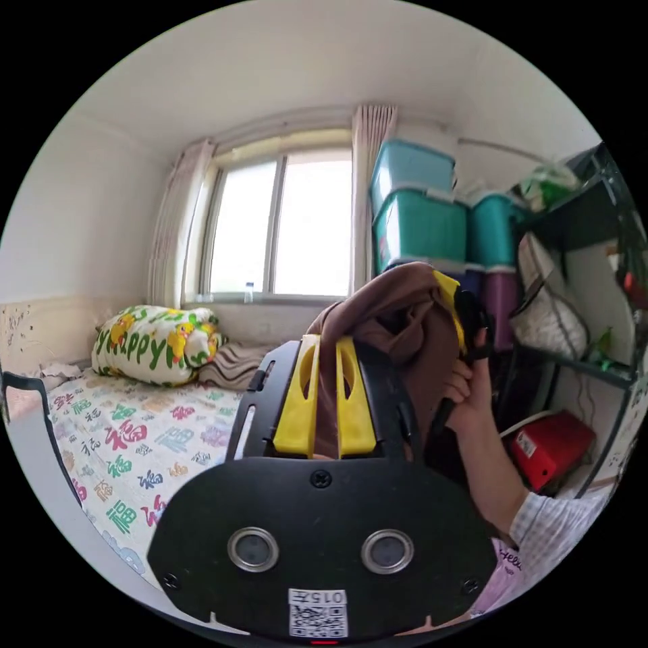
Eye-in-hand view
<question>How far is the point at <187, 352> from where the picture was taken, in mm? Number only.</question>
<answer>1070</answer>
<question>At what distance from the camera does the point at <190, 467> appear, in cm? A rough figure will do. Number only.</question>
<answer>46</answer>
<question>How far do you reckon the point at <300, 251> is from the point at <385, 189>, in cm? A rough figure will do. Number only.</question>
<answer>101</answer>
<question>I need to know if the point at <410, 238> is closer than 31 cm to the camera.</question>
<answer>nope</answer>
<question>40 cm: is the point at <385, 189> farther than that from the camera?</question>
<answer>yep</answer>
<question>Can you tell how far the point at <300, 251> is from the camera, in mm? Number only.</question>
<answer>1645</answer>
